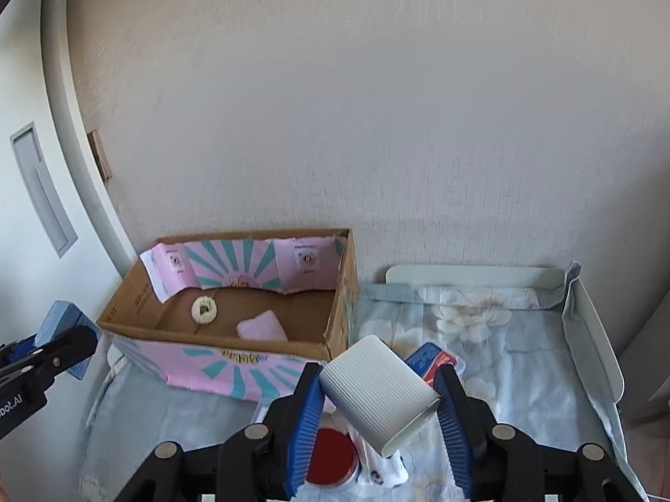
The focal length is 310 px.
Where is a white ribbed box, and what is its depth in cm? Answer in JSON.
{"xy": [383, 398], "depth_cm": 10.1}
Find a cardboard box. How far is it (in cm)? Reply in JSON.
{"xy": [315, 321], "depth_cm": 38.2}
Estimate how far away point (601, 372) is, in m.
0.286
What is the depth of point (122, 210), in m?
0.351
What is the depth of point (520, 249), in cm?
37.3
